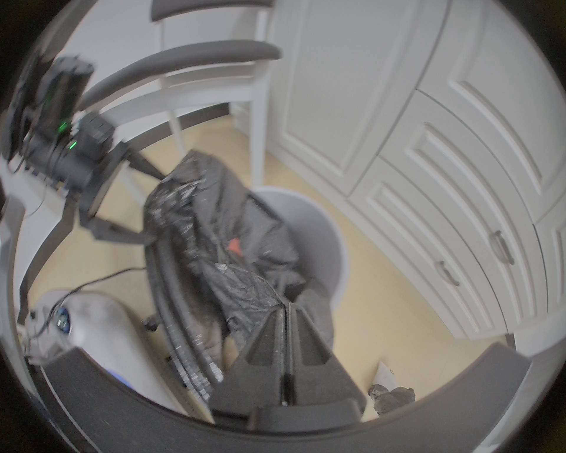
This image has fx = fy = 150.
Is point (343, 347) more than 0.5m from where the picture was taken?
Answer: no
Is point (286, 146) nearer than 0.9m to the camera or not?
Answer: yes
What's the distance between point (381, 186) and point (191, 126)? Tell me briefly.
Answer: Point (381, 186) and point (191, 126) sit about 1.100m from each other.
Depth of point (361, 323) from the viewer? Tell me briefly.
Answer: Looking through the camera, point (361, 323) is about 0.368m away.
